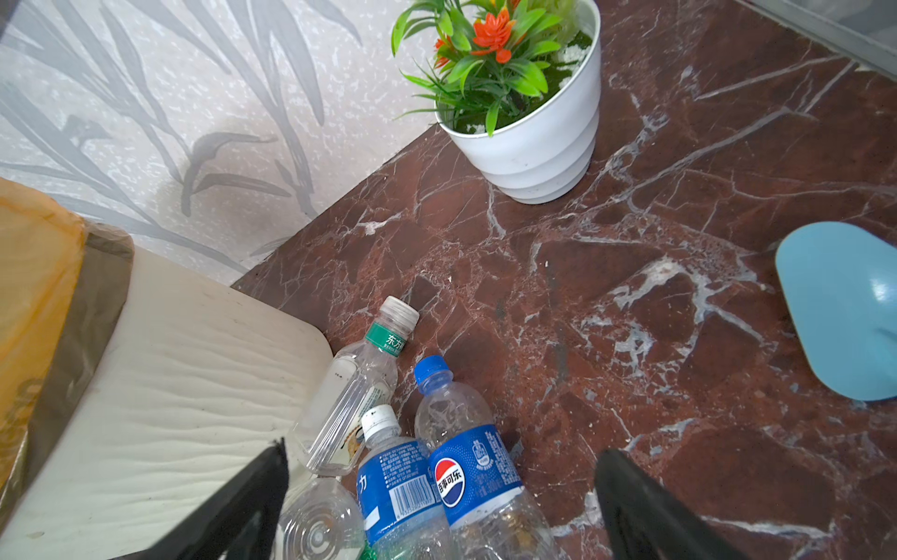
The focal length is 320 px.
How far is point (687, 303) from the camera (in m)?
0.22
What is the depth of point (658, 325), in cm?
22.9
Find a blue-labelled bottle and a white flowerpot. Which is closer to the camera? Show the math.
Blue-labelled bottle: pixel (496, 520), depth ≈ 18.7 cm
White flowerpot: pixel (534, 158), depth ≈ 24.4 cm
Depths: 18.7 < 24.4
Closer to the camera: blue-labelled bottle
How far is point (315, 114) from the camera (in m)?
0.44
